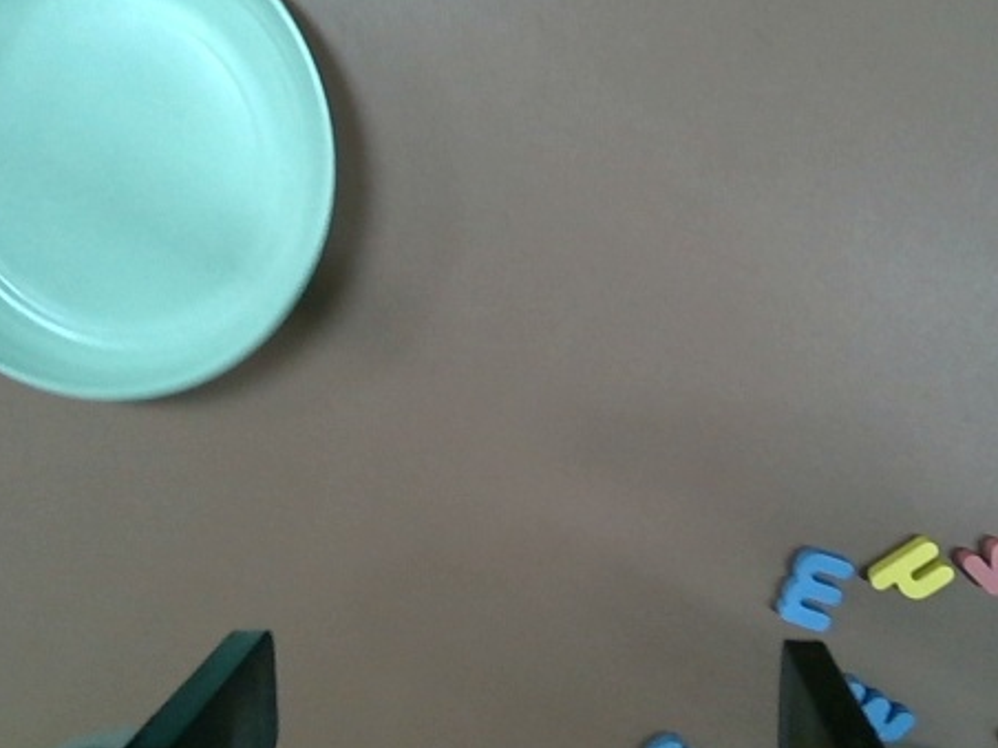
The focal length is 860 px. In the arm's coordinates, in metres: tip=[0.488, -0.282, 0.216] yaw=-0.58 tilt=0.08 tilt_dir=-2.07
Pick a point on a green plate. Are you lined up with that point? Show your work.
Green plate: at (102, 157)
Where the gripper would land: (557, 413)
Gap right in the picture: about -0.190 m
Gap up in the picture: about 0.116 m
Picture right, in the arm's axes = (cos(yaw), sin(yaw)) = (cos(-0.58), sin(-0.58)) = (0.836, -0.548)
Picture up, in the arm's axes = (-sin(yaw), cos(yaw)) = (0.548, 0.836)
Move = gap right * picture right + gap up * picture up = -0.190 * (0.836, -0.548) + 0.116 * (0.548, 0.836) = (-0.095, 0.201) m
New position = tip + move = (0.488, -0.282) + (-0.095, 0.201) = (0.393, -0.081) m
Length of the move = sqrt((-0.095)^2 + 0.201^2) = 0.222 m
Lined up (within 0.02 m)? 0.222 >= 0.02, so no
